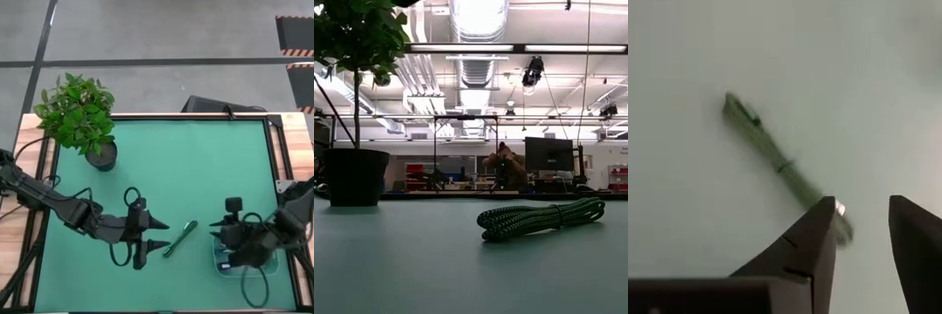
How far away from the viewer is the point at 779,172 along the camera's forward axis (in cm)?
28.6

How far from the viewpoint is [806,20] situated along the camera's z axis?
0.369 metres

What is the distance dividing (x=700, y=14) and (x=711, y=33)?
0.083ft

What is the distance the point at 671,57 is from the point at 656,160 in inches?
4.05

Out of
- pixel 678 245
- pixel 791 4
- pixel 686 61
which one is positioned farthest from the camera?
pixel 791 4

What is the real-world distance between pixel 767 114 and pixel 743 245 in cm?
12.2

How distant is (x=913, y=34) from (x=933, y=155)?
178mm

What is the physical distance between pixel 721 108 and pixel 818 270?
25.2 cm

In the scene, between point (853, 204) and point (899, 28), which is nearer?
point (853, 204)

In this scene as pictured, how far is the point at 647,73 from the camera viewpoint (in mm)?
300

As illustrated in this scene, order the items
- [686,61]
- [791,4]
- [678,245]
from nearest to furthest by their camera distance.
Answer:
[678,245] < [686,61] < [791,4]

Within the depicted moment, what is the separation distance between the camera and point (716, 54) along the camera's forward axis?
32.3cm

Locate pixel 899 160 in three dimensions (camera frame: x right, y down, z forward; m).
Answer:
(0.120, 0.003, 0.318)

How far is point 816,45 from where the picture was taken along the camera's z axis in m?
0.357

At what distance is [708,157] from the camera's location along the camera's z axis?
0.280 meters

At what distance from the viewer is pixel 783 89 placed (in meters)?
0.324

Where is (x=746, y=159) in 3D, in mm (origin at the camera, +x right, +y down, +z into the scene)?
(-32, 2, 286)

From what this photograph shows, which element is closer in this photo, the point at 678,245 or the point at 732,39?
the point at 678,245

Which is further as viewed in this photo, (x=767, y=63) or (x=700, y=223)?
(x=767, y=63)

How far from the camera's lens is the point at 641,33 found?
0.315m

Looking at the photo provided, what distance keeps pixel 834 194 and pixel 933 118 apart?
0.165 metres

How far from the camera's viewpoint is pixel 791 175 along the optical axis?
0.931 ft

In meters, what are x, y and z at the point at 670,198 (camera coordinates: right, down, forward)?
(-0.086, 0.032, 0.261)
